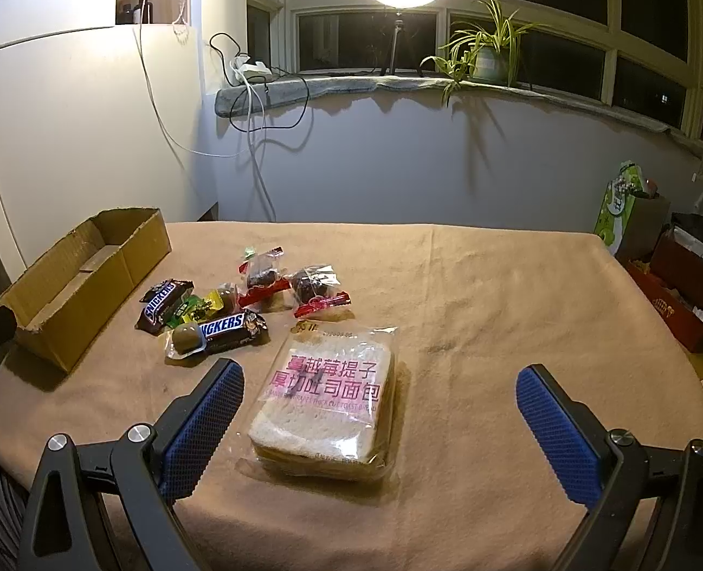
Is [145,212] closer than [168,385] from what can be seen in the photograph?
No

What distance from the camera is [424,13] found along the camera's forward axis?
1071 mm

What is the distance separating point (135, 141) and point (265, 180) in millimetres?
385

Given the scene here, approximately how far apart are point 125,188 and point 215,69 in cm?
46.3

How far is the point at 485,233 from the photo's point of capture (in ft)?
1.39

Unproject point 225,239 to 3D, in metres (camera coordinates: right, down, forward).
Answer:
(-0.178, -0.063, 0.447)

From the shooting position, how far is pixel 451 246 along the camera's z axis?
0.40m

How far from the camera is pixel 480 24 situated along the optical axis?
1022 mm

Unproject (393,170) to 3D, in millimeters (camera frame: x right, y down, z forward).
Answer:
(102, -283, 792)

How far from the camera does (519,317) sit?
292 millimetres

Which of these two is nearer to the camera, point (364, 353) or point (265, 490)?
point (265, 490)

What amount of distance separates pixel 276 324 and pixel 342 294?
69 millimetres

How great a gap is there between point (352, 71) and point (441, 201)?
2.957ft

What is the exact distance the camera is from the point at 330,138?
76.5 cm

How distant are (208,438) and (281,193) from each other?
0.85 metres

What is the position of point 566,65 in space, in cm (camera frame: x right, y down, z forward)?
(98.2, -102.4, 106.4)

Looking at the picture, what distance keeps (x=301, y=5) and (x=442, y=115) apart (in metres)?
1.01

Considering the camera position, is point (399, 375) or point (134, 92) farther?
point (134, 92)

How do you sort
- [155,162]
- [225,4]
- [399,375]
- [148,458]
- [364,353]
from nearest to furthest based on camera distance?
1. [148,458]
2. [364,353]
3. [399,375]
4. [155,162]
5. [225,4]

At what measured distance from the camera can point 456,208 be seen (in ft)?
2.70

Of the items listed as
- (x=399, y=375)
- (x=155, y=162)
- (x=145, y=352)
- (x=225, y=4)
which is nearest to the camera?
(x=399, y=375)

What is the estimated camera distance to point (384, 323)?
30.3 centimetres

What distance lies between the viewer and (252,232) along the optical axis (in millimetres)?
458
